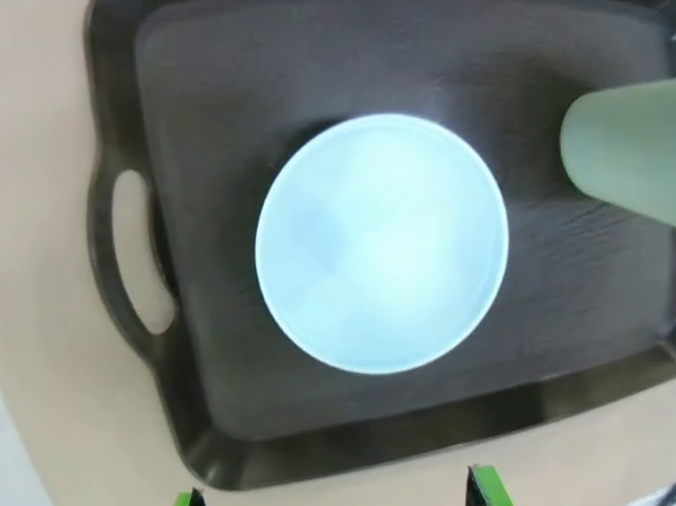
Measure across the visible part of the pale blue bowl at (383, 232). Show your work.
Real span ≈ 12.8 cm
Edge pixels: (381, 114), (381, 372)
Span in pixels = 372 − 114 = 258 px
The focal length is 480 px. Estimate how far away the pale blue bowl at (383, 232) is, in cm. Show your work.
Depth = focal length × real span / span in pixels = 480 × 12.8 / 258 = 23.8 cm
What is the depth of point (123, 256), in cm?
23.6
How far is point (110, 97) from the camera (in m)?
0.207
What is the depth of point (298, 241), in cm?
22.6
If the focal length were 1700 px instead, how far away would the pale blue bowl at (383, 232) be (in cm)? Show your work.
Depth = focal length × real span / span in pixels = 1700 × 12.8 / 258 = 84.3 cm
